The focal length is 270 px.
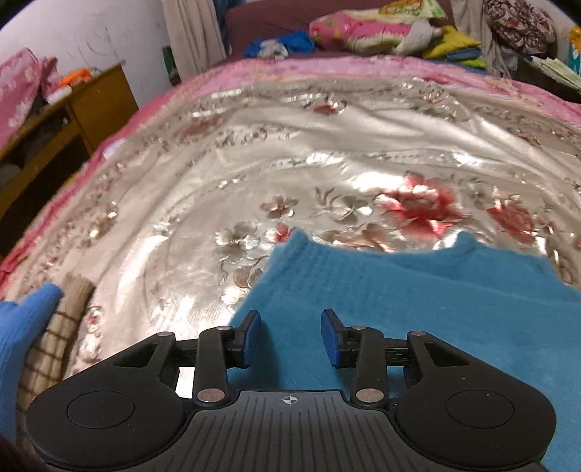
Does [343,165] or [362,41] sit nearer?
[343,165]

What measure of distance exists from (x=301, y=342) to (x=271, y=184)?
0.769 ft

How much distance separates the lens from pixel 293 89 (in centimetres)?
55.9

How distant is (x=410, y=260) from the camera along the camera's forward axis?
0.22 meters

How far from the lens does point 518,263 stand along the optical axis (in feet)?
0.67

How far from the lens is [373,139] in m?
0.37

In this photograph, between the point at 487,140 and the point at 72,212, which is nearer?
the point at 487,140

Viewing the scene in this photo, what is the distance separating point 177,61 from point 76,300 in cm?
208.7

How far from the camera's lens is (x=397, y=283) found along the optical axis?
190 millimetres

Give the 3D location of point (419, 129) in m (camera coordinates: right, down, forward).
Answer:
(0.211, -0.200, 0.376)

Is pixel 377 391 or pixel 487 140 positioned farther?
pixel 487 140

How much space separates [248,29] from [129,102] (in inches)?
43.49

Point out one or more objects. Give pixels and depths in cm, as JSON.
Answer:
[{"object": "bedspread", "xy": [291, 153], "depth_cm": 37.3}, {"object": "teal garment", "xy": [418, 320], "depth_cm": 16.4}]

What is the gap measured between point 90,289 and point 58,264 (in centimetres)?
16.5

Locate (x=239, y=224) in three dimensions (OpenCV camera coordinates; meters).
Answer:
(-0.057, -0.029, 0.294)

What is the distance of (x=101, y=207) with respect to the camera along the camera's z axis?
0.39 m

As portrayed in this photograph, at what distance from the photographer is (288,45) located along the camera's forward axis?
1.29m

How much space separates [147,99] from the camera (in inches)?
64.37
